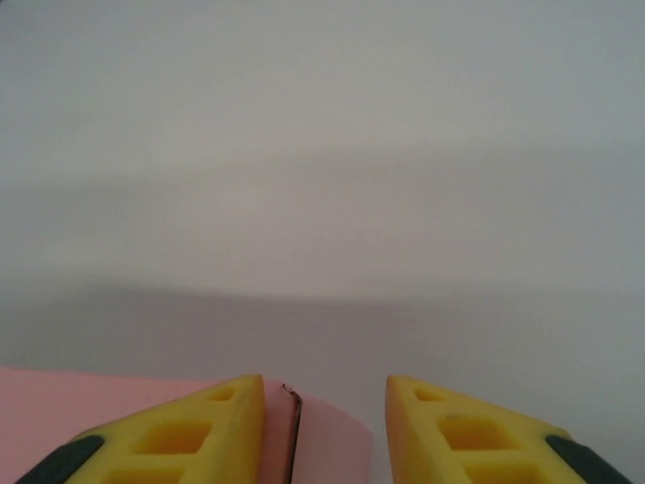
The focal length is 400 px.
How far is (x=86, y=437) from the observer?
6.4 cm

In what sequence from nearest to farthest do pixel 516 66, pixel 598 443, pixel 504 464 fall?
pixel 504 464, pixel 598 443, pixel 516 66

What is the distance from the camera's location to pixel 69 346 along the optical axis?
0.788ft

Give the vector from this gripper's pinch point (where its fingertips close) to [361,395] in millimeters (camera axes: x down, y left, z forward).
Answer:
(37, -16, 91)

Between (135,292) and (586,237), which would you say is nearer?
(586,237)

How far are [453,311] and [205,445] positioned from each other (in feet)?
0.508

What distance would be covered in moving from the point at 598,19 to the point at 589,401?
0.252m

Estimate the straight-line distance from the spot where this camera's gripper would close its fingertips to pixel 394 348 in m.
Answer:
0.105

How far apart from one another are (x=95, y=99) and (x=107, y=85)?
20mm

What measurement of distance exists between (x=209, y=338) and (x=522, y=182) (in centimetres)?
19.6

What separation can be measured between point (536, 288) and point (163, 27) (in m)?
0.430

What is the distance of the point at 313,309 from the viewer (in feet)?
0.698

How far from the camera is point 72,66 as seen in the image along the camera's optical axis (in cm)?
42.0

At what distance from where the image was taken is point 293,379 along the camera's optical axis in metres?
0.196

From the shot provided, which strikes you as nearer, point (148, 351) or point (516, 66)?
point (148, 351)

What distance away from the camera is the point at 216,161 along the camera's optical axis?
28.9cm

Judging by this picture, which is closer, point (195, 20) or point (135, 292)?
point (135, 292)

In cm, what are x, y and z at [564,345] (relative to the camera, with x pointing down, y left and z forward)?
(4.6, -10.7, 17.4)

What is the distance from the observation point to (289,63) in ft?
1.071

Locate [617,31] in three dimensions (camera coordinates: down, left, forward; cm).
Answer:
(-13.7, -19.1, 25.5)

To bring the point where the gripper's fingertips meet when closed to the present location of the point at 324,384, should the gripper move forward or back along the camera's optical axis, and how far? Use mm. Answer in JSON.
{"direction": "forward", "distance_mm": 98}

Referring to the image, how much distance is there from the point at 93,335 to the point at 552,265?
26.3cm

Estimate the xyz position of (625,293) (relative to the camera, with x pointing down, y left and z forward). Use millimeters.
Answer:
(24, -138, 178)

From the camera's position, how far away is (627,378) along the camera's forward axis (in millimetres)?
162

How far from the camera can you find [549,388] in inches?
6.59

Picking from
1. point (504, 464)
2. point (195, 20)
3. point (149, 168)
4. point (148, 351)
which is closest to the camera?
point (504, 464)

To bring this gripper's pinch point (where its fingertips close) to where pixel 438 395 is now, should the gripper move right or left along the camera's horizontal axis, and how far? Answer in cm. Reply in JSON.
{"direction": "right", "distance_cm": 2.2}
